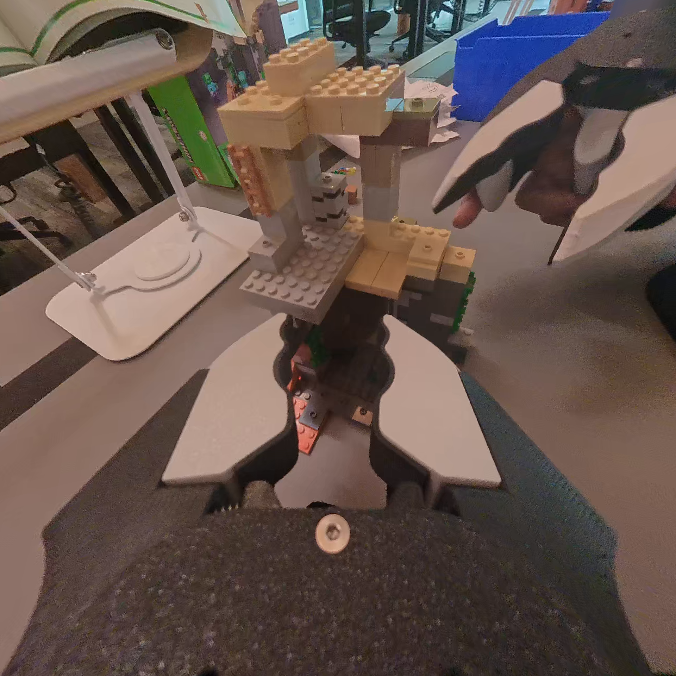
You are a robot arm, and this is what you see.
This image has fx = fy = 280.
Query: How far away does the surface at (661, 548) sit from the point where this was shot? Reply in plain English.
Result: Roughly 14.7 centimetres from the viewpoint.
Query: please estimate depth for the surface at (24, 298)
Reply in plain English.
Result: Approximately 33.2 centimetres.
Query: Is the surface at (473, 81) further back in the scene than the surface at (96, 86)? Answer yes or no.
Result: Yes
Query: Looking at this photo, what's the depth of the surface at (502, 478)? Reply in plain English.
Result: It's roughly 6.2 centimetres from the lens.
